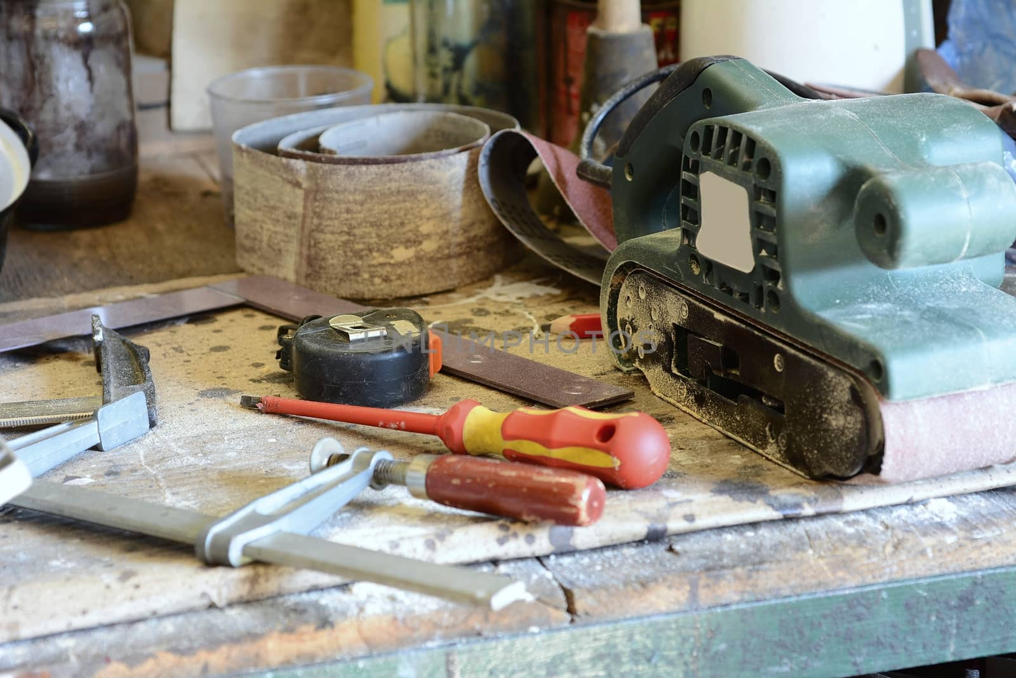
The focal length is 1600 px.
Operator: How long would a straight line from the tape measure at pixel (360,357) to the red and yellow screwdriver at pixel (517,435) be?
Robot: 10.4 cm
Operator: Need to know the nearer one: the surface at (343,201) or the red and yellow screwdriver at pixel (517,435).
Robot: the red and yellow screwdriver at pixel (517,435)
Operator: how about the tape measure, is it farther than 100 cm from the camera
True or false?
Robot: false
